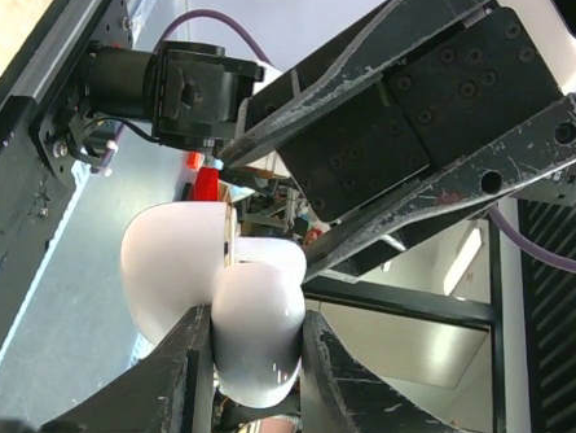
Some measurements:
Depth-wise, the spot at pixel column 381, row 359 exceeds the spot at pixel column 403, row 234 by 475.9 centimeters.
The distance of the spot at pixel column 102, row 12 from the spot at pixel column 403, row 234 is about 41.0 centimeters.
The camera sees the spot at pixel column 102, row 12 at a depth of 51.2 centimeters.
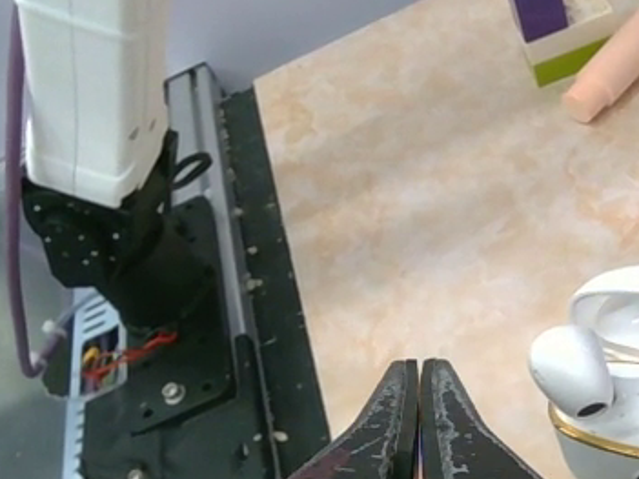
Depth-wise, the spot at pixel column 277, row 66 exceeds the spot at pixel column 463, row 152 by 25.9 centimeters.
The distance of the spot at pixel column 232, row 412 from the spot at pixel column 288, row 305 is about 8.5 centimeters.
The camera sees the spot at pixel column 288, row 305 at a depth of 53.0 centimeters.
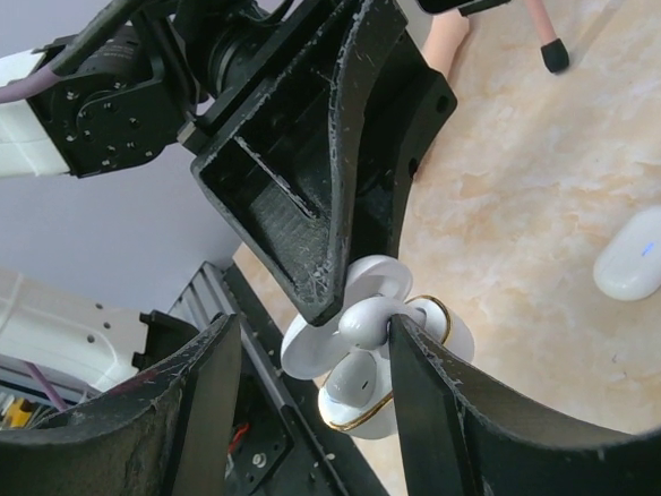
Depth-wise, the spot at pixel column 46, row 403 exceeds the spot at pixel column 266, row 262 by 58.6 centimeters.
The distance of the spot at pixel column 268, row 206 from the spot at pixel column 168, row 407 is about 10.9 centimeters.
The camera sees the spot at pixel column 106, row 300 at a depth of 75.3 centimeters.
